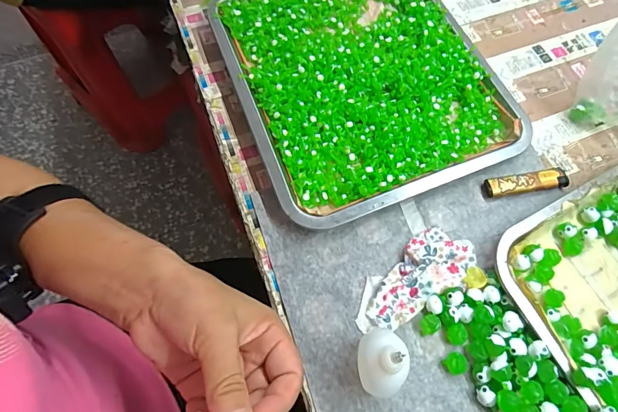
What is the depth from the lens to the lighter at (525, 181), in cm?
38.0
